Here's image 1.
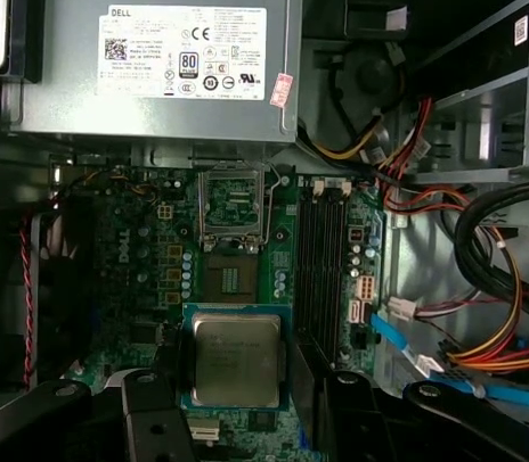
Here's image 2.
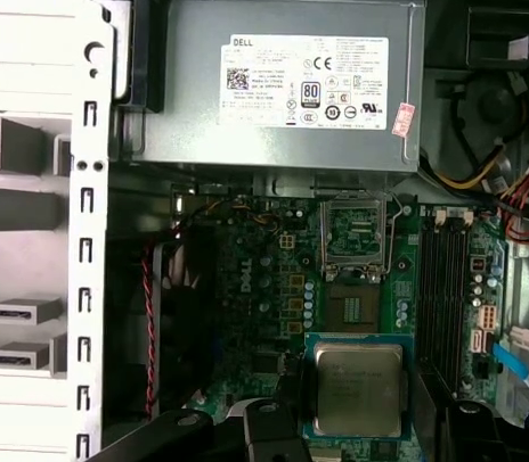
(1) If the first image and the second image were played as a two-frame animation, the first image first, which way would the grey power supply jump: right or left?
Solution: right
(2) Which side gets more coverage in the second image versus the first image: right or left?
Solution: left
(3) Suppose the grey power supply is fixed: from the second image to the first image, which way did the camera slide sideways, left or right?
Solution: right
